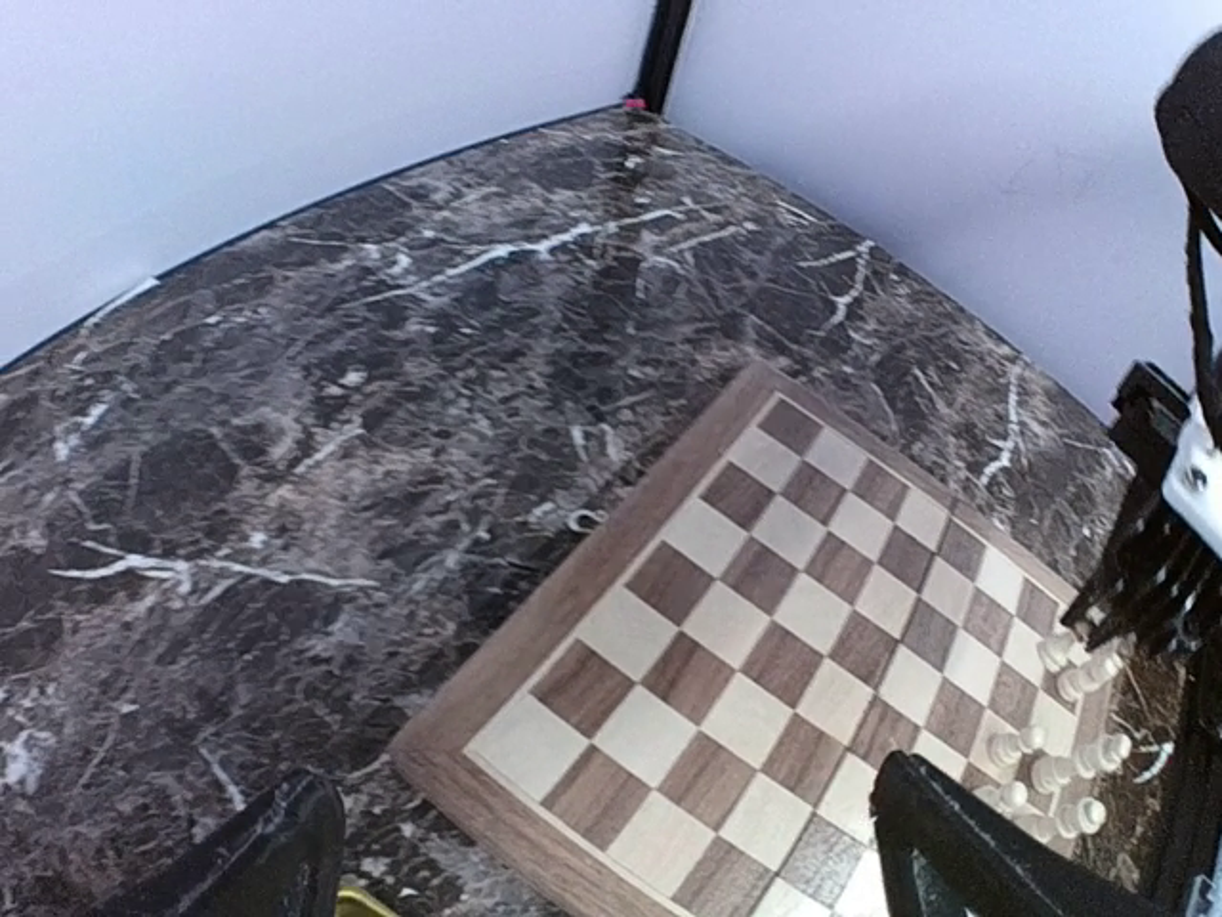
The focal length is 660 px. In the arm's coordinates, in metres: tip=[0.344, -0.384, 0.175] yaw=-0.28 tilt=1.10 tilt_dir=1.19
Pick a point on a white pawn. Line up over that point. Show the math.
White pawn: at (1007, 746)
Going straight down, the gripper lands at: (530, 861)
Gap right in the picture ≈ 0.211 m
Gap up in the picture ≈ 0.033 m
Picture right, in the arm's axes = (cos(yaw), sin(yaw)) = (cos(-0.28), sin(-0.28)) = (0.961, -0.276)
Picture up, in the arm's axes = (-sin(yaw), cos(yaw)) = (0.276, 0.961)
Move = gap right · picture right + gap up · picture up = 0.211 · (0.961, -0.276) + 0.033 · (0.276, 0.961) = (0.212, -0.027) m
Target = tip + move = (0.344, -0.384) + (0.212, -0.027) = (0.556, -0.411) m
Length of the move = √(0.212² + (-0.027)²) = 0.214 m
Lined up before the move (within 0.02 m)? 0.214 ≥ 0.02, so no
